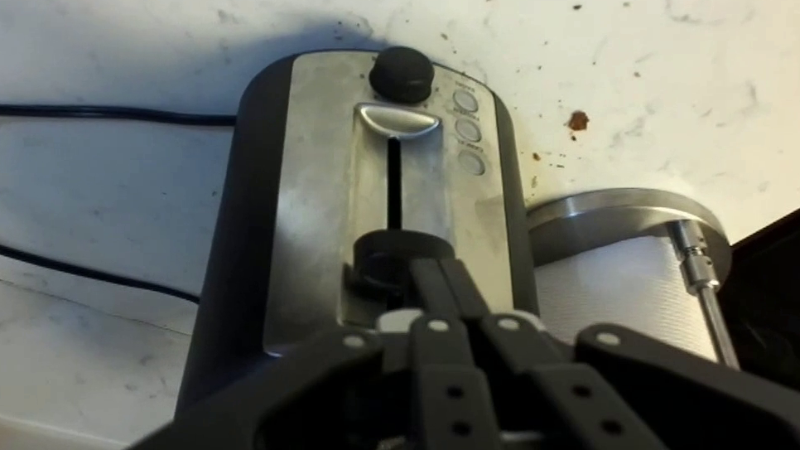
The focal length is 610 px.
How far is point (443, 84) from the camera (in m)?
0.275
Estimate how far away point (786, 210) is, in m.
0.376
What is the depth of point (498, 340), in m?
0.126
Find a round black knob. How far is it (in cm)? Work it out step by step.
Location: (403, 75)
Edges: (372, 67), (431, 82)
Size in pixels = √((431 − 372)² + (82 − 67)²) = 61 px
True size ≈ 2.6 cm
Depth = focal length × true size ÷ size in pixels = 610 × 2.6 ÷ 61 = 26.0 cm
